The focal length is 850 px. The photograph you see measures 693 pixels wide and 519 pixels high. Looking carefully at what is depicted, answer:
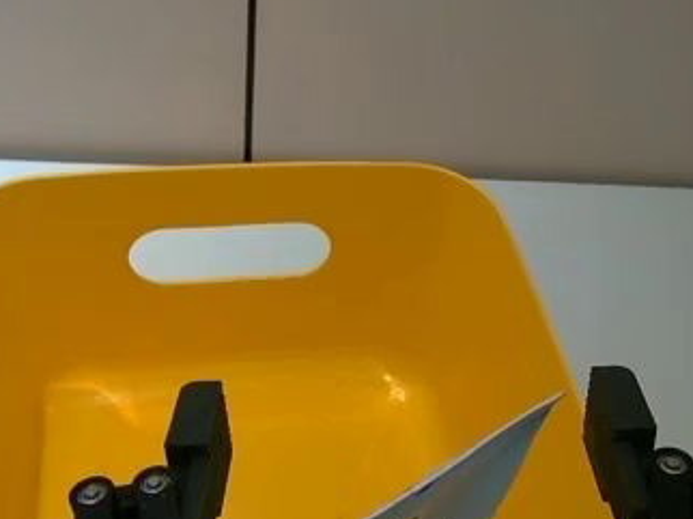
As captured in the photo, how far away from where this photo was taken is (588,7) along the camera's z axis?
0.434 meters

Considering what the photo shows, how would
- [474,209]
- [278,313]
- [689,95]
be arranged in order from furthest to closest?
[689,95] > [278,313] > [474,209]

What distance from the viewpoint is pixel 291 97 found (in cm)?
46.9

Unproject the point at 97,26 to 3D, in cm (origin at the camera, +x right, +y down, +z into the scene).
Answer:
(-12.4, -11.7, 42.9)

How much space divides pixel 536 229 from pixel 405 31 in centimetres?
13.9

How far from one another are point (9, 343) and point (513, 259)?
197 millimetres

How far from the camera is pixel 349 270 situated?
36.3cm

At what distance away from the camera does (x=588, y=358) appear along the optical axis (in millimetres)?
432

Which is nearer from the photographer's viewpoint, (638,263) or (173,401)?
(173,401)

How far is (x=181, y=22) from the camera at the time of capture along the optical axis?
0.430m

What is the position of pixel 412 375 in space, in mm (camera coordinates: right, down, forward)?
(31, 55, 397)

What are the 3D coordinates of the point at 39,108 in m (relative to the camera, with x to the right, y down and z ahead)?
(-0.167, -0.082, 0.466)

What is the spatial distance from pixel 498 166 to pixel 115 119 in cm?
22.5

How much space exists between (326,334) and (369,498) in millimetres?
76

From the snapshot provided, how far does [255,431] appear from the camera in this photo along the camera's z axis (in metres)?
0.378

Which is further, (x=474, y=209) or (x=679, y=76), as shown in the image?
(x=679, y=76)

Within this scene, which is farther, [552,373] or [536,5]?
[536,5]

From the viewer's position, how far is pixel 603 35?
17.67 inches

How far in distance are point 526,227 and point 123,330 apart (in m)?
0.240

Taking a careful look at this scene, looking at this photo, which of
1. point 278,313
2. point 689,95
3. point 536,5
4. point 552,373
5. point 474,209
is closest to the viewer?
point 552,373

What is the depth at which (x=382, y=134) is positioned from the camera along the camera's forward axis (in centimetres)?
49.3

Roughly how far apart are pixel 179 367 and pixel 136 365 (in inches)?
0.75

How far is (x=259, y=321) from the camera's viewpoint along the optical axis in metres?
0.377
